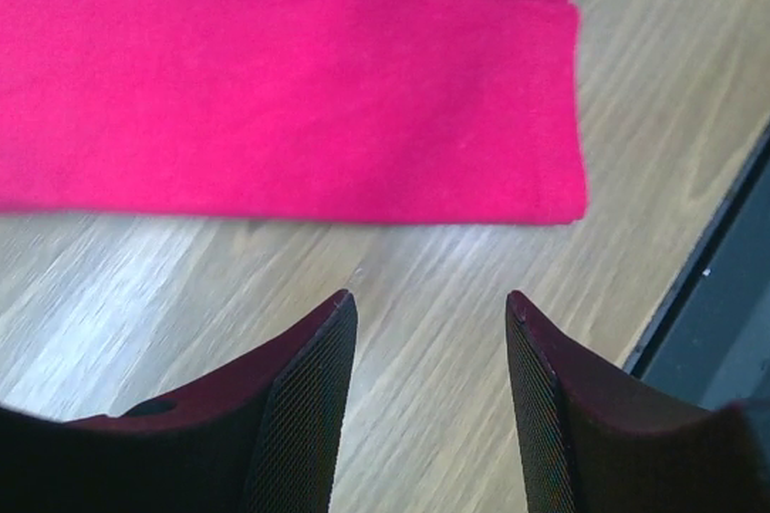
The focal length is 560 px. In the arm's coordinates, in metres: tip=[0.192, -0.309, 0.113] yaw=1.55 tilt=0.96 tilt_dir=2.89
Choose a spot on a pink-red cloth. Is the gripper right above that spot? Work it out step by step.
Pink-red cloth: pixel (331, 53)
Going straight down, the gripper lands at: (368, 288)
Error right in the picture ≈ -0.018 m
Error up in the picture ≈ 0.099 m
Picture right, in the arm's axes = (cos(yaw), sin(yaw)) = (cos(1.55), sin(1.55)) = (0.021, 1.000)
Picture up, in the arm's axes = (-sin(yaw), cos(yaw)) = (-1.000, 0.021)
Move = error right * picture right + error up * picture up = -0.018 * (0.021, 1.000) + 0.099 * (-1.000, 0.021) = (-0.099, -0.016) m
New position = tip + move = (0.192, -0.309) + (-0.099, -0.016) = (0.093, -0.325) m
Distance to move = sqrt((-0.099)^2 + (-0.016)^2) = 0.100 m
Lined up (within 0.02 m)? 0.100 >= 0.02, so no
